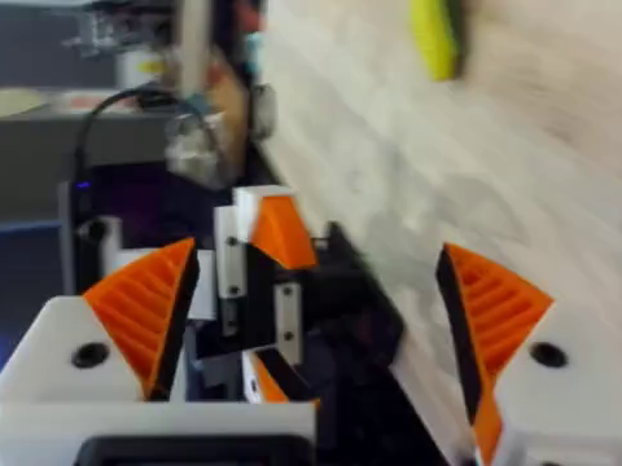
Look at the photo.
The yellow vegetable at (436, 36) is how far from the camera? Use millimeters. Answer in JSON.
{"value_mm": 365}

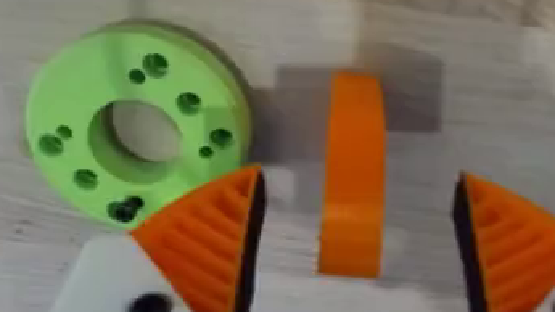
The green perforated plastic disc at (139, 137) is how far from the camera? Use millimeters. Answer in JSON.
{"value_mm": 266}

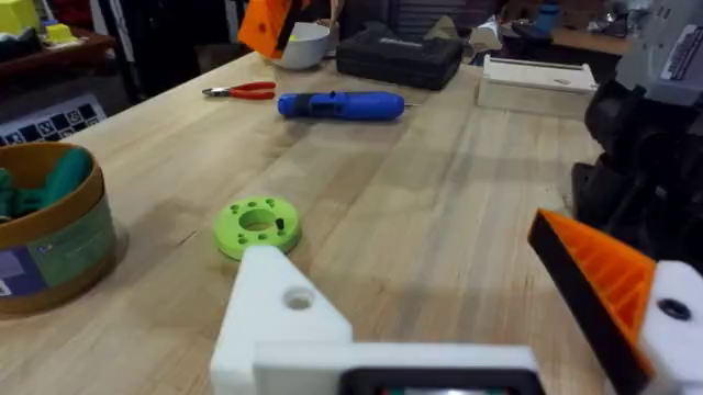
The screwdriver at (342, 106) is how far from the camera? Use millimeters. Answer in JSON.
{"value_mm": 641}

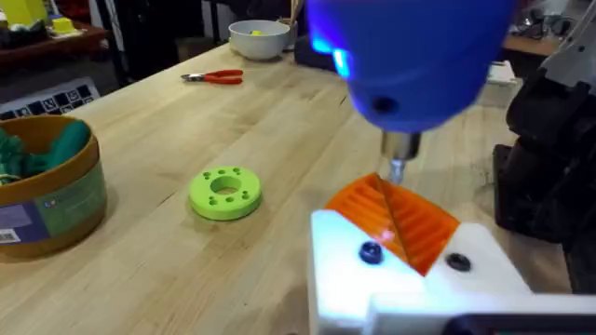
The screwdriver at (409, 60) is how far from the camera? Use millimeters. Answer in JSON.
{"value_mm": 75}

